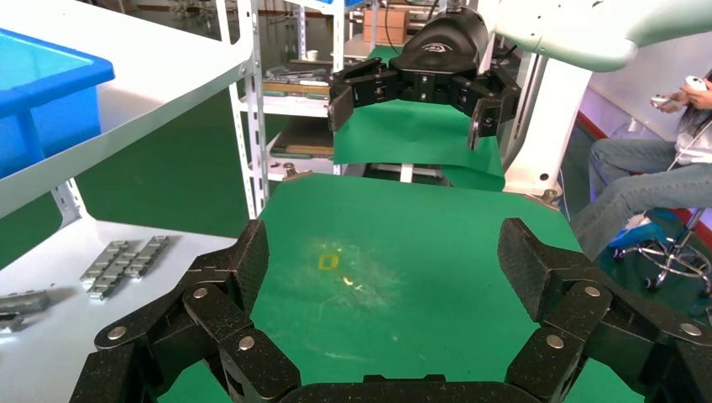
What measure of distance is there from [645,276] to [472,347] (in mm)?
1831

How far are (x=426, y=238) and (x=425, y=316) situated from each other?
167 mm

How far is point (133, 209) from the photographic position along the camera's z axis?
187.5 cm

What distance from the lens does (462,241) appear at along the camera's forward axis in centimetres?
63.1

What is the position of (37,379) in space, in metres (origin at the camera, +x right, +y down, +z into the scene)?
(-0.428, 0.233, 0.486)

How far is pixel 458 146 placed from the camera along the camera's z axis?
126.6cm

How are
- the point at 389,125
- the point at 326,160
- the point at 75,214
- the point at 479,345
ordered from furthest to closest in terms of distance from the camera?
1. the point at 326,160
2. the point at 389,125
3. the point at 75,214
4. the point at 479,345

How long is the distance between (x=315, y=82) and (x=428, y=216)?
1.038 m

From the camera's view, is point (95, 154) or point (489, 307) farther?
point (489, 307)

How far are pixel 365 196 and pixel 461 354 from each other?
1.180 feet

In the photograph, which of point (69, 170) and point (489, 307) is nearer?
point (69, 170)

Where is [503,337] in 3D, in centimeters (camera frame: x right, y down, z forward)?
(19.1, 17.2, 47.5)

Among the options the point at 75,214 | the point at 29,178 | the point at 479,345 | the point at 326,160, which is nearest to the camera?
the point at 29,178

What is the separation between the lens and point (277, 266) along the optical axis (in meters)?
0.552

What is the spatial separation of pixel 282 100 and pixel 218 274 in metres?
1.402

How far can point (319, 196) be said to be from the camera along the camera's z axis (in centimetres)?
71.5

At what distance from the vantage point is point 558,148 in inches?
63.18

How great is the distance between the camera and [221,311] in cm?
9.9

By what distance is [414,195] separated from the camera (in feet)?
2.428

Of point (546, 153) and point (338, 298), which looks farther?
point (546, 153)

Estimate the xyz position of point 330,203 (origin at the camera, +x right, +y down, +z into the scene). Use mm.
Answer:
(-50, -5, 696)

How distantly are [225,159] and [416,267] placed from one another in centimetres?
204.6

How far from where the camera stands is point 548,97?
5.006 feet
